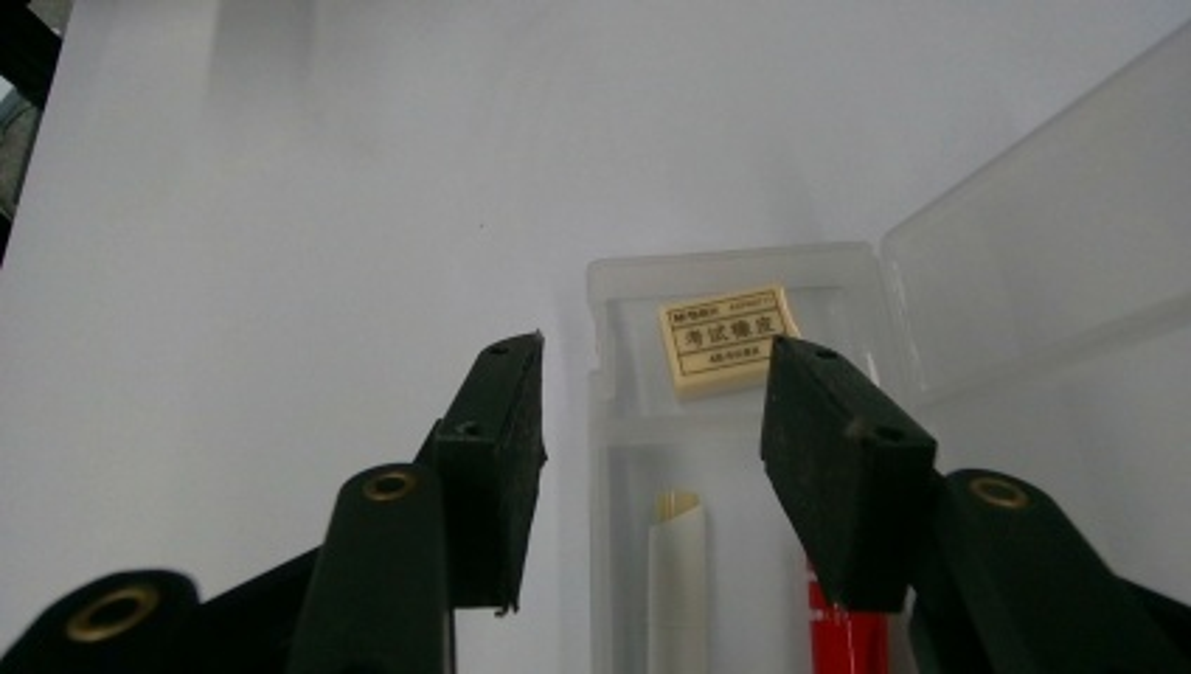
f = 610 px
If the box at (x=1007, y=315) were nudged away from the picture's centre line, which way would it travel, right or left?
Right.
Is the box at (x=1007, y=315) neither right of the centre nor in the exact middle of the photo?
No.
